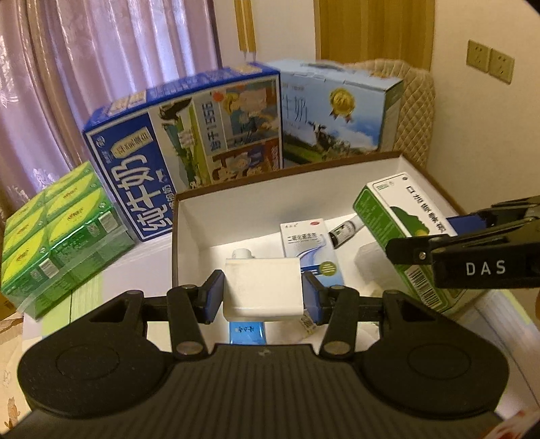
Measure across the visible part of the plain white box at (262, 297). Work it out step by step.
Actual span ≈ 4.0 cm
Edge pixels: (262, 258), (263, 321)
Span in the image = √((263 − 262)² + (321 − 258)²) = 63 px
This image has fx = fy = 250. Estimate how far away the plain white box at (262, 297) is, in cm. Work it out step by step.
Distance from the camera = focal length × actual span ÷ span in the image = 250 × 4.0 ÷ 63 = 15.9 cm
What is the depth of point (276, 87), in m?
0.33
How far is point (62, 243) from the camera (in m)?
0.29
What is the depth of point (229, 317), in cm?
14.5
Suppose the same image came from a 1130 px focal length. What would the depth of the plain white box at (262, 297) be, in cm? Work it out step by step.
Distance from the camera = focal length × actual span ÷ span in the image = 1130 × 4.0 ÷ 63 = 71.7 cm
